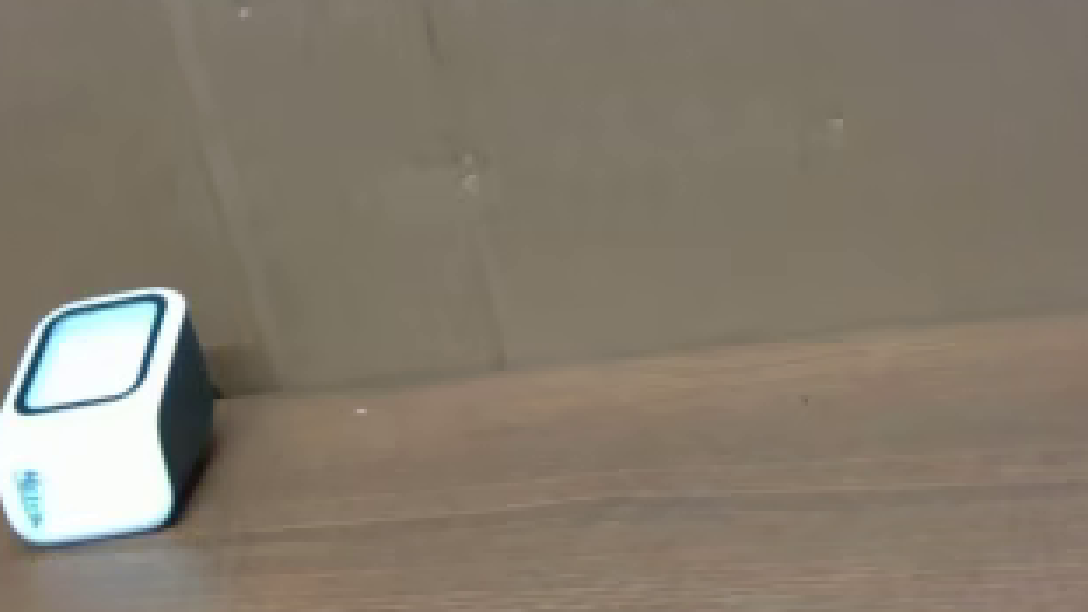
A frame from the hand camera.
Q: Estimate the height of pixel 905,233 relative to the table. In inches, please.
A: 2.0
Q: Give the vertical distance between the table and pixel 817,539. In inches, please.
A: 0.0
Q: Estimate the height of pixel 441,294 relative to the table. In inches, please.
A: 1.9
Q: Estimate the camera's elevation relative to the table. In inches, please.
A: 10.2
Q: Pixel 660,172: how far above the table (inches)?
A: 4.0
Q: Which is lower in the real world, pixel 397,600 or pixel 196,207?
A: pixel 397,600
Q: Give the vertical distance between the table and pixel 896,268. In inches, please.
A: 1.3
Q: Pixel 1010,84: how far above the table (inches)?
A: 4.7
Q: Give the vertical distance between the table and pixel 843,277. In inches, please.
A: 1.2
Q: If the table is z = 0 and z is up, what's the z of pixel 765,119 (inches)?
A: 4.8
